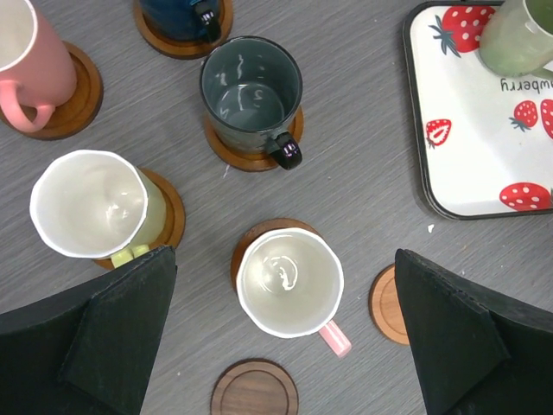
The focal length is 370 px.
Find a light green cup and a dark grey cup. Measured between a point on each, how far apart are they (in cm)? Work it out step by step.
Light green cup: at (536, 28), depth ≈ 37.3 cm
Dark grey cup: at (251, 73), depth ≈ 38.5 cm
Difference across the image ≈ 29.2 cm
Depth difference = 38.5 − 37.3 = 1.2 cm
Total distance = √(difference across the image² + depth difference²) = √(29.2² + 1.2²) = 29.2 cm
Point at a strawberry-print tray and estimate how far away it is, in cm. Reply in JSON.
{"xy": [495, 121], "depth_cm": 45.3}
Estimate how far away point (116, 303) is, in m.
0.10
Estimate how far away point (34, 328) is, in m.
0.07
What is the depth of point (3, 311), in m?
0.37
